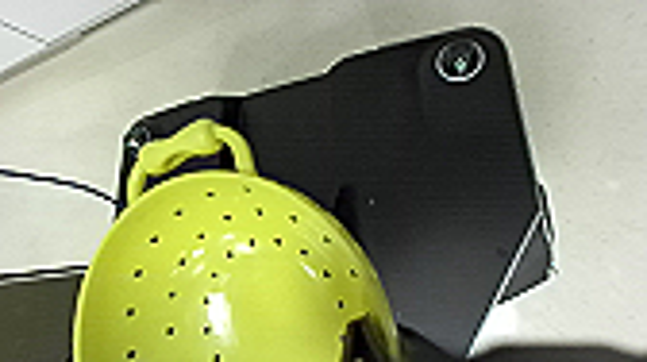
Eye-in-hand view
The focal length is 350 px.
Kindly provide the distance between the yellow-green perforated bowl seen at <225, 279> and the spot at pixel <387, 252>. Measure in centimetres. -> 28
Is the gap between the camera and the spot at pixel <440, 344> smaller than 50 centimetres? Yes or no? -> Yes
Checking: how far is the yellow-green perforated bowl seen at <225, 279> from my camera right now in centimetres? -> 16
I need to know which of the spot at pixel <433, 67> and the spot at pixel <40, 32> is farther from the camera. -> spot at pixel <40, 32>
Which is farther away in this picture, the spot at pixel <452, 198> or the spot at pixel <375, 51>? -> spot at pixel <375, 51>
